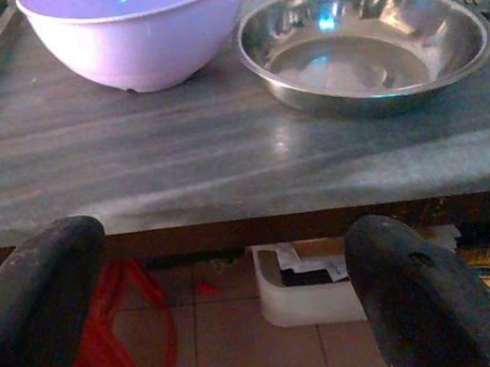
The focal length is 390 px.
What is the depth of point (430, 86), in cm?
17.9
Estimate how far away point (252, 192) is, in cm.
18.7
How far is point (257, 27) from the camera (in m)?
0.25
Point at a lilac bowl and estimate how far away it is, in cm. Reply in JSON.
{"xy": [133, 32], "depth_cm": 19.2}
